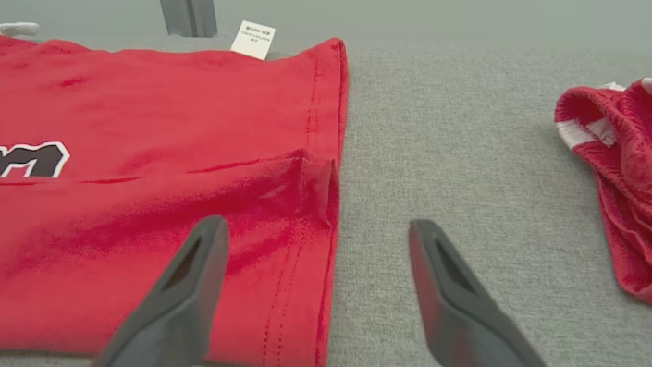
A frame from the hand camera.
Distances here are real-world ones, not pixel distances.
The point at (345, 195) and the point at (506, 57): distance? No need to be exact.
Somewhere around 21 centimeters.
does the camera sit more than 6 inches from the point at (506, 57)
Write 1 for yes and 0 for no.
1
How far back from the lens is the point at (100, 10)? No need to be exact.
The depth is 65 centimeters.
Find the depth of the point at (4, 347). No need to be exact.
Approximately 16 centimeters.
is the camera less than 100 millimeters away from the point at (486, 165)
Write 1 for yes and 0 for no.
0
